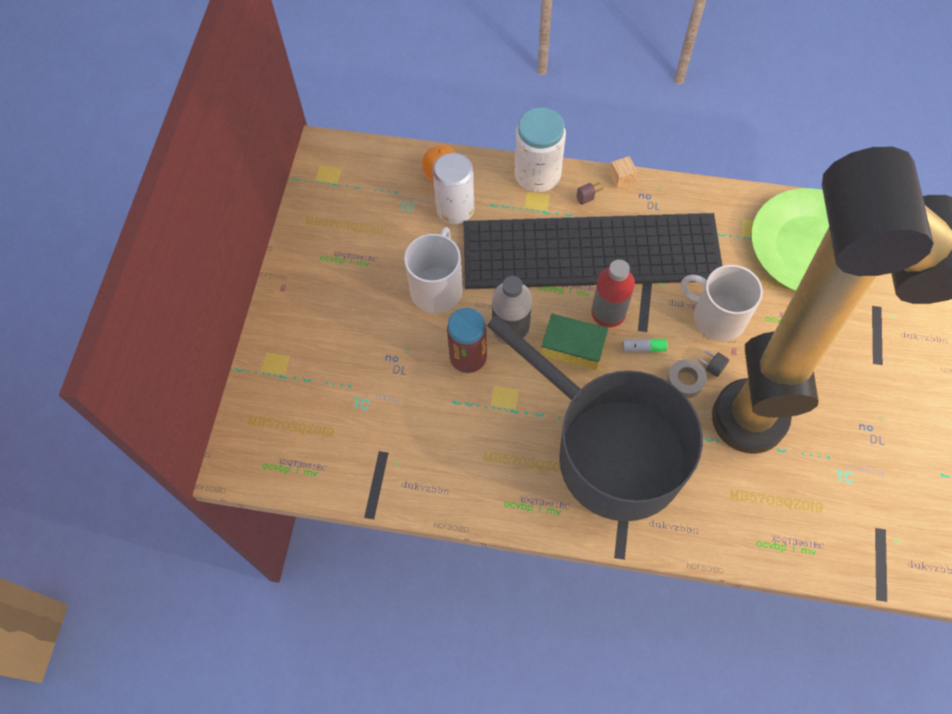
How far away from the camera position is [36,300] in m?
2.281

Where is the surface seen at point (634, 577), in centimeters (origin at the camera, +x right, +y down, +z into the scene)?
(34.1, 47.5, 197.3)

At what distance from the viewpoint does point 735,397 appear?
1.415m

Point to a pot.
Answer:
[620,437]

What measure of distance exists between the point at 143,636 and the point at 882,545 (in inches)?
57.61

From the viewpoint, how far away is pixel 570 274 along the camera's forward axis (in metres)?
1.530

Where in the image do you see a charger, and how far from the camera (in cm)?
(715, 363), 145.0 cm

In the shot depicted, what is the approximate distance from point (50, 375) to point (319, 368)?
1.045 metres

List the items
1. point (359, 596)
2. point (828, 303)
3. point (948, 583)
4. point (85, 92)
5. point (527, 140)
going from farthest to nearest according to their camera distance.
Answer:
point (85, 92)
point (359, 596)
point (527, 140)
point (948, 583)
point (828, 303)

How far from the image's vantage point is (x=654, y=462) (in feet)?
4.612

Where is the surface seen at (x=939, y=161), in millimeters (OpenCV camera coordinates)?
(1221, -515, 2410)

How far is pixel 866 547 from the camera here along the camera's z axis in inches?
53.16

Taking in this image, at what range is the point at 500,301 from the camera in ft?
4.586

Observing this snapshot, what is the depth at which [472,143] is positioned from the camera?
8.067ft

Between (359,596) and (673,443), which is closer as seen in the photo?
(673,443)

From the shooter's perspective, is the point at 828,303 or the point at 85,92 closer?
the point at 828,303

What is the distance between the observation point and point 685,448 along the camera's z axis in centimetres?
139.6

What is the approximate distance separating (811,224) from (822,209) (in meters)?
0.034

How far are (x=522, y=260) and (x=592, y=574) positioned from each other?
0.786m
